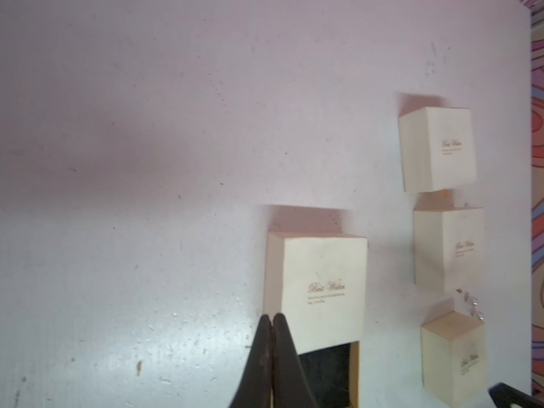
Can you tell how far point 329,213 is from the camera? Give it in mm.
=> 245
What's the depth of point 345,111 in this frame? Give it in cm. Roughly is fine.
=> 25
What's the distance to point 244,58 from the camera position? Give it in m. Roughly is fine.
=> 0.20
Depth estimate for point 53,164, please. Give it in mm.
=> 149
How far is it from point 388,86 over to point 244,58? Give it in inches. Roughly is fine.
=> 7
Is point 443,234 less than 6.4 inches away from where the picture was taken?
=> No.
